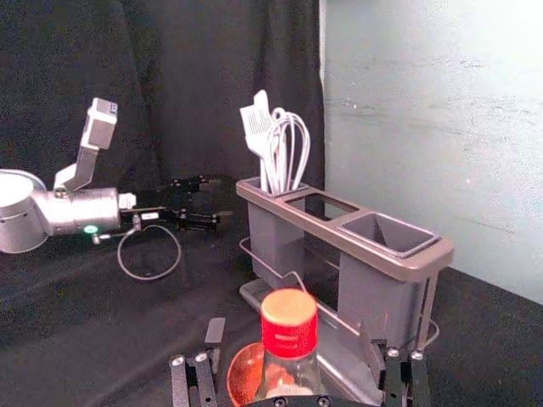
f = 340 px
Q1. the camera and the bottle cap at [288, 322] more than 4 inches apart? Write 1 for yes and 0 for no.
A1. 1

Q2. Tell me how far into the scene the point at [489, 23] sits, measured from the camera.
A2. 24.4 inches

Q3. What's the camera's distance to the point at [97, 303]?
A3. 17.5 inches

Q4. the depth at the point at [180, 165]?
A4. 36.3 inches

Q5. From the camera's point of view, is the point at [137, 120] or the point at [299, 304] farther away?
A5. the point at [137, 120]

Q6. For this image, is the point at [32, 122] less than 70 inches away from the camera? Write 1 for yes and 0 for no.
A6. 1

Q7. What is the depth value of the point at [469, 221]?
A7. 29.5 inches

